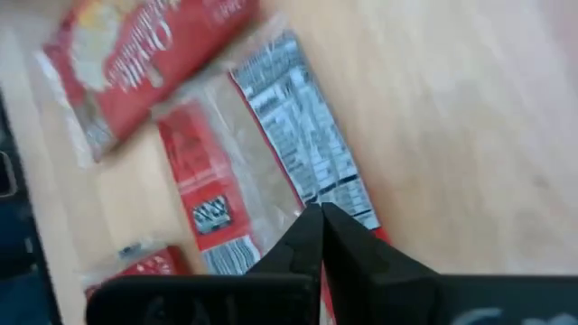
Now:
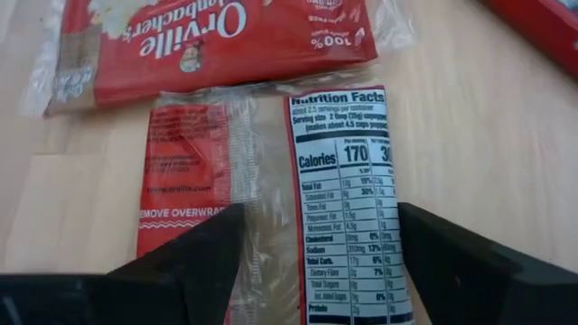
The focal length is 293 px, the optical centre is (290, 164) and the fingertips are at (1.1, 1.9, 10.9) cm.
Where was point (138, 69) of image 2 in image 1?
[129, 102]
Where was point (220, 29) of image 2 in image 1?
[159, 46]
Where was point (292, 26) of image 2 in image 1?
[198, 16]
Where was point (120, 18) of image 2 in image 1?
[98, 75]
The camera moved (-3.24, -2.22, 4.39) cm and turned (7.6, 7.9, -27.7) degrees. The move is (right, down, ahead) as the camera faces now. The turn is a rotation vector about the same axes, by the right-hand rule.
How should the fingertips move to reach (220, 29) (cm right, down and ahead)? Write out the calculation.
Same point in image 1: (159, 46)
Lens distortion: small
Without the rotation = (159, 46) rotated by (-7.6, -7.9, 27.7) degrees = (181, 27)
Disparity in x = 181 - 220 = -39 px
Pixels from centre = 181 - 290 = -109 px
Depth = (focal length * move right - pixels from centre * move ahead) / disparity = (293 * (-3.24) - (-109) * 4.39) / (-39) = (-949.32 - (-478.51)) / (-39) = -470.81 / (-39) = 12.1 cm
Right of the camera = (x - centre x) * depth / focal length = (220 - 290) * 12.1 / 293 = -2.9 cm
Down from the camera = (y - centre y) * depth / focal length = (29 - 164) * 12.1 / 293 = -5.6 cm
From the fingertips = (right, down, depth) - fingertips = (-2.9, -5.6, 12.1) - (1.1, 1.9, 10.9) = (-4.0, -7.5, 1.2) cm
Would the fingertips close on that exact spot? no
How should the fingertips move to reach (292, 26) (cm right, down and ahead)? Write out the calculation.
Same point in image 1: (198, 16)
Lens distortion: small
Without the rotation = (198, 16) rotated by (-7.6, -7.9, 27.7) degrees = (230, 23)
Disparity in x = 230 - 292 = -62 px
Pixels from centre = 230 - 290 = -60 px
Depth = (focal length * move right - pixels from centre * move ahead) / disparity = (293 * (-3.24) - (-60) * 4.39) / (-62) = (-949.32 - (-263.4)) / (-62) = -685.92 / (-62) = 11.1 cm
Right of the camera = (x - centre x) * depth / focal length = (292 - 290) * 11.1 / 293 = 0.1 cm
Down from the camera = (y - centre y) * depth / focal length = (26 - 164) * 11.1 / 293 = -5.2 cm
From the fingertips = (right, down, depth) - fingertips = (0.1, -5.2, 11.1) - (1.1, 1.9, 10.9) = (-1.0, -7.1, 0.2) cm
Would the fingertips close on that exact spot? no
